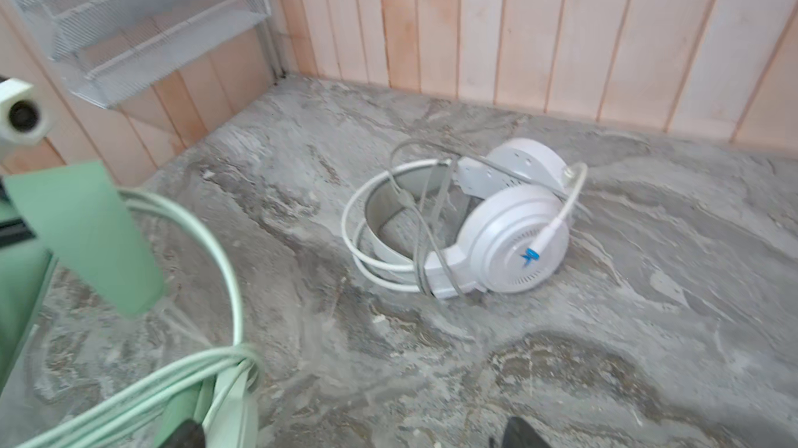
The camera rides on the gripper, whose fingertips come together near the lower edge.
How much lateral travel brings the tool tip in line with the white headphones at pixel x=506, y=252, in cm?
13.1 cm to the right.
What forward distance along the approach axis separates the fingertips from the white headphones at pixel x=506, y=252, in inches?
8.2 in.
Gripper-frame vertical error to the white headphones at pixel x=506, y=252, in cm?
8.0 cm down.
